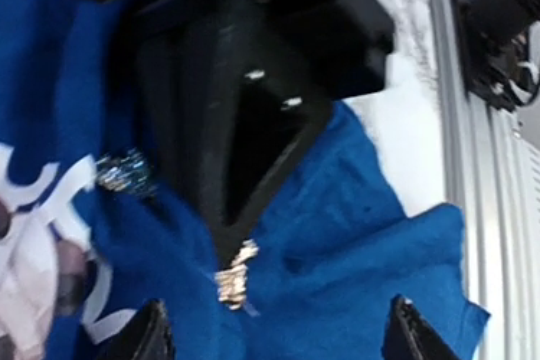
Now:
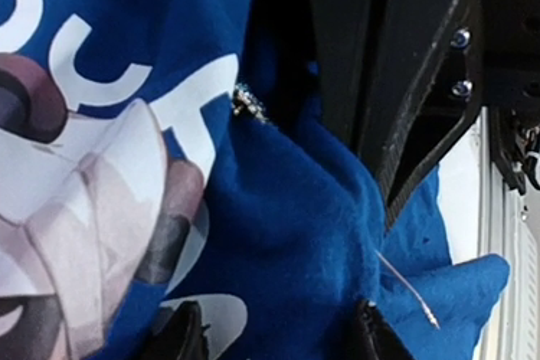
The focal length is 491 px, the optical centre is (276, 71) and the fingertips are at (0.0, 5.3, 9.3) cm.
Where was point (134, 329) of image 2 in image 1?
[66, 343]
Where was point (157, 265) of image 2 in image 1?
[66, 304]
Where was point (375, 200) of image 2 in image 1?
[197, 234]
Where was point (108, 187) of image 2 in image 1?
[23, 267]
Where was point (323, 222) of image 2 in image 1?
[160, 257]
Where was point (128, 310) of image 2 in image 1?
[56, 333]
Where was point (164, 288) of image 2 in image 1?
[80, 314]
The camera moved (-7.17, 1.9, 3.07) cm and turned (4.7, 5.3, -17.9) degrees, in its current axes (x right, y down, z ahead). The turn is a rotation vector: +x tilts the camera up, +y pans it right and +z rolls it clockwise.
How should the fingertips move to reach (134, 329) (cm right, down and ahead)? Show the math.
Match in image 1: (66, 343)
Lens distortion: too large to triangulate
Depth by eye ≈ 7.6 cm
Right of the camera ≈ -2.5 cm
Down from the camera ≈ 4.5 cm
From the fingertips = (right, down, depth) − fingertips = (-2.5, 4.5, 7.6) − (0.0, 5.3, 9.3) = (-2.5, -0.8, -1.7) cm
Between the fingers? maybe
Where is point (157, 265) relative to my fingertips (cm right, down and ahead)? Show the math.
Match in image 1: (66, 304)
Lens distortion: too large to triangulate
Depth by eye ≈ 8.1 cm
Right of the camera ≈ -2.1 cm
Down from the camera ≈ 3.5 cm
From the fingertips = (right, down, depth) − fingertips = (-2.1, 3.5, 8.1) − (0.0, 5.3, 9.3) = (-2.1, -1.8, -1.2) cm
Between the fingers? no
